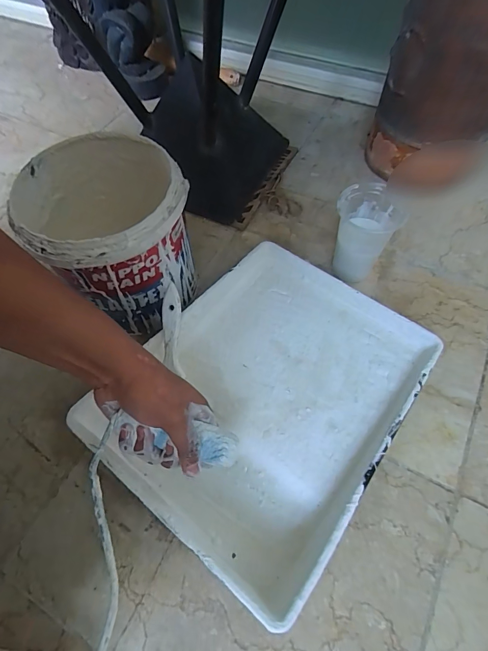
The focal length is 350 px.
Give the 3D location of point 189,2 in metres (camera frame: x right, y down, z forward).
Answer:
(-0.159, -0.936, 1.020)

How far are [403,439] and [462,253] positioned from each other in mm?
318

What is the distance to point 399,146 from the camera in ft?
1.877

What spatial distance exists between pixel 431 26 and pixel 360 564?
0.628 m

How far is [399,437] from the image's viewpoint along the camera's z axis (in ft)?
1.374

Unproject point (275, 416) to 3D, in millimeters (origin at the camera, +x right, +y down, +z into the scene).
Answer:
(37, 108, 417)

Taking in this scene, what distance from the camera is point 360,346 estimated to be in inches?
17.99

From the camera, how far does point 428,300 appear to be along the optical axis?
1.676 ft

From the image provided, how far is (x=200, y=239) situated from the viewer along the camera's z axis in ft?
1.922

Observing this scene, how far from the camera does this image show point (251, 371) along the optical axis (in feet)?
1.466

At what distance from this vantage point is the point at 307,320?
0.479 meters

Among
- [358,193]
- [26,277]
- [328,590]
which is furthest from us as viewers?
[358,193]

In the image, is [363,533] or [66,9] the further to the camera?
[66,9]

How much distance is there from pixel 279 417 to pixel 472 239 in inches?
16.96

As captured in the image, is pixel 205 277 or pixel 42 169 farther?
pixel 205 277

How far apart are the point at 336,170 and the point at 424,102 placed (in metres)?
0.182

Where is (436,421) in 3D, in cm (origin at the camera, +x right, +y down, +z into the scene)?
(23.4, 11.7, 42.8)

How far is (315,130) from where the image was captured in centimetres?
71.8

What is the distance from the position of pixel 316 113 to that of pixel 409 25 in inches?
11.29

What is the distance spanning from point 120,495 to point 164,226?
303mm

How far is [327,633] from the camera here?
33.6 centimetres

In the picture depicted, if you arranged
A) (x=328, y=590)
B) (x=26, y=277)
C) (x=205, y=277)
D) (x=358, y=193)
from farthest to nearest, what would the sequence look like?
(x=205, y=277) → (x=358, y=193) → (x=328, y=590) → (x=26, y=277)

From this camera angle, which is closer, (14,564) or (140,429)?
(140,429)
